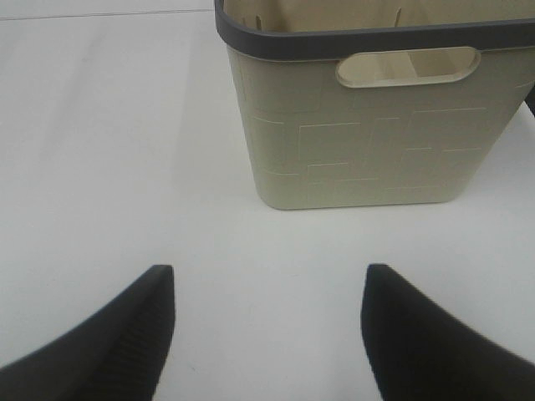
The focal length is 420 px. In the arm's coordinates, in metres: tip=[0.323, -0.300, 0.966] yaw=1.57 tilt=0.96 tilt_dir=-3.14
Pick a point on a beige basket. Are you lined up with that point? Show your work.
Beige basket: pixel (368, 117)
Going straight down, the gripper lands: below the picture
Gap right in the picture ≈ 0.077 m
Gap up in the picture ≈ 0.172 m
Picture right, in the arm's axes = (cos(yaw), sin(yaw)) = (cos(1.57), sin(1.57)) = (0.001, 1.000)
Picture up, in the arm's axes = (-sin(yaw), cos(yaw)) = (-1.000, 0.001)
Move = gap right × picture right + gap up × picture up = 0.077 × (0.001, 1.000) + 0.172 × (-1.000, 0.001) = (-0.172, 0.077) m
New position = tip + move = (0.323, -0.300) + (-0.172, 0.077) = (0.151, -0.223) m
Length of the move = √((-0.172)² + 0.077²) = 0.188 m
Lined up (within 0.02 m)? 0.188 ≥ 0.02, so no
